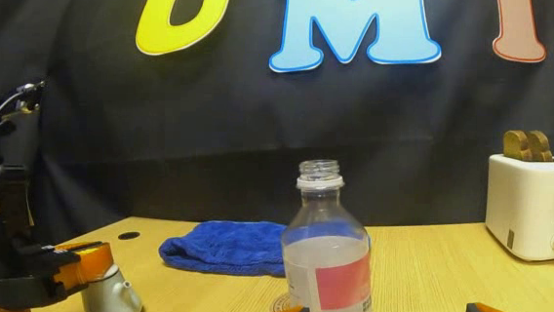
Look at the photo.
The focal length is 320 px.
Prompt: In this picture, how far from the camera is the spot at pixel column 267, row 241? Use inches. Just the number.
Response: 17.7

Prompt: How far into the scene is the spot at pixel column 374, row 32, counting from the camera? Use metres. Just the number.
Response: 0.550

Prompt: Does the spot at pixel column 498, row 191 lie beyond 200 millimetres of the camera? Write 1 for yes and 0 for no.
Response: 1

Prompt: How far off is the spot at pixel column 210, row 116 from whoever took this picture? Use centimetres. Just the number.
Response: 66.0

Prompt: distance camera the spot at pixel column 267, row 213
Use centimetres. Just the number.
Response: 63.4

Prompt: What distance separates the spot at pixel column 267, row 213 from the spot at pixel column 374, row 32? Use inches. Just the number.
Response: 18.3

